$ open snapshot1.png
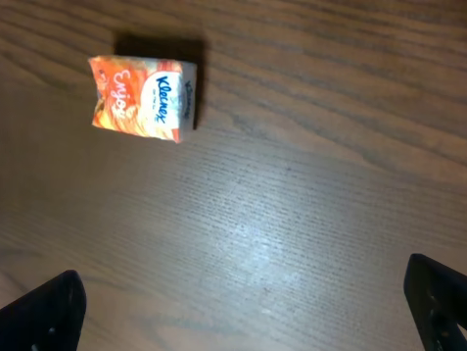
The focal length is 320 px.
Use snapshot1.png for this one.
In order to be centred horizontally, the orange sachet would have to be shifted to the right.
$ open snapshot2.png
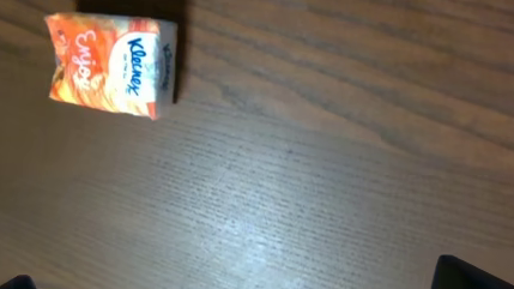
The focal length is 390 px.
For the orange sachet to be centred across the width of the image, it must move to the right.
